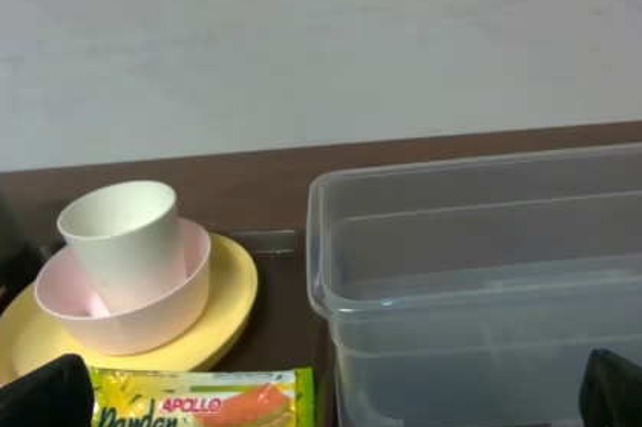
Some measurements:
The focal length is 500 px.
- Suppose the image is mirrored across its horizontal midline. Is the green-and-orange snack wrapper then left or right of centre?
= left
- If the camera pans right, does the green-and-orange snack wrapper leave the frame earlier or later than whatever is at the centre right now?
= earlier
